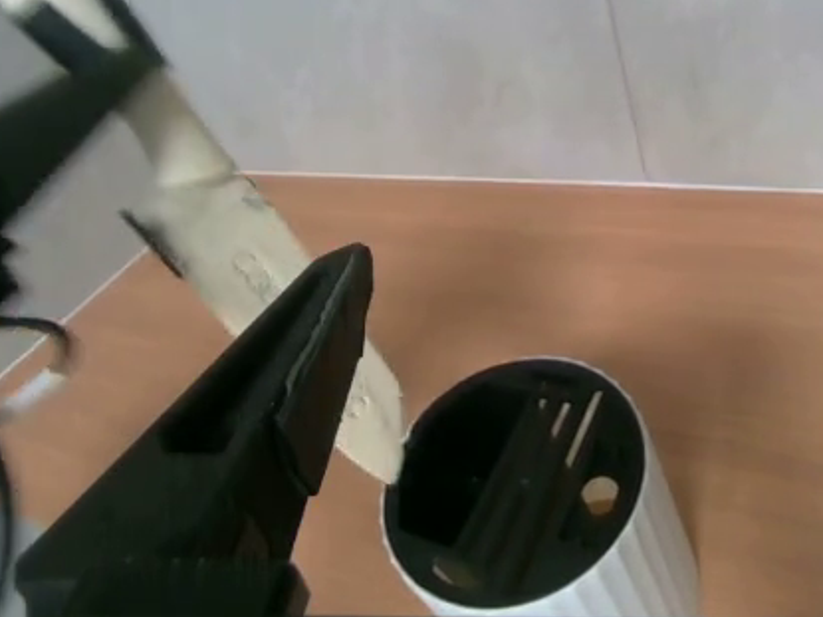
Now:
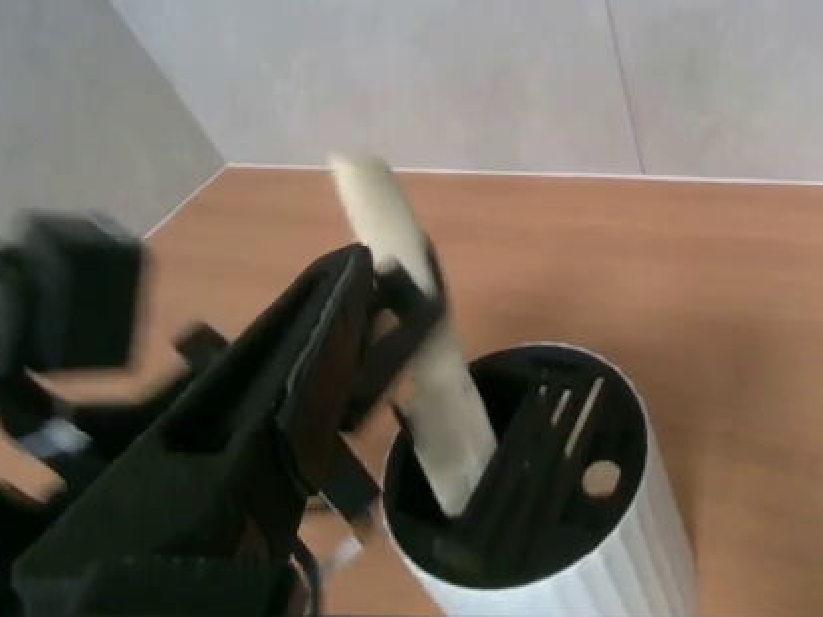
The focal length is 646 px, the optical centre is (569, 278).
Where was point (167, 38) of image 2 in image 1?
[172, 45]
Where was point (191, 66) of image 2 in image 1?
[196, 73]
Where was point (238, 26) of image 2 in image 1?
[243, 34]
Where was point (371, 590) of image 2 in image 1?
[372, 596]
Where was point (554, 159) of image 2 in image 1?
[556, 167]
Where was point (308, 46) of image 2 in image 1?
[312, 54]
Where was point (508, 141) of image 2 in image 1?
[511, 149]
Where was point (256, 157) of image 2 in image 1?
[259, 164]
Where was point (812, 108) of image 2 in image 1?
[813, 116]
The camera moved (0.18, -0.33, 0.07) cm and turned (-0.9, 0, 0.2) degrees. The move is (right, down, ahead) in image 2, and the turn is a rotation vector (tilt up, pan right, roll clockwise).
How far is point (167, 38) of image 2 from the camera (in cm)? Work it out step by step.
Match in image 1: (172, 45)
Lens distortion: small
Without the rotation = (172, 45) rotated by (0.9, 0, -0.2) degrees = (169, 35)
Disparity in y = 35 - 38 = -3 px, too small to triangulate
Depth by eye: about 94.2 cm
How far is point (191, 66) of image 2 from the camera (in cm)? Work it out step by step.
Match in image 1: (196, 73)
Lens distortion: small
Without the rotation = (196, 73) rotated by (0.9, 0, -0.2) degrees = (193, 63)
Disparity in y = 63 - 66 = -3 px, too small to triangulate
Depth by eye: about 96.8 cm
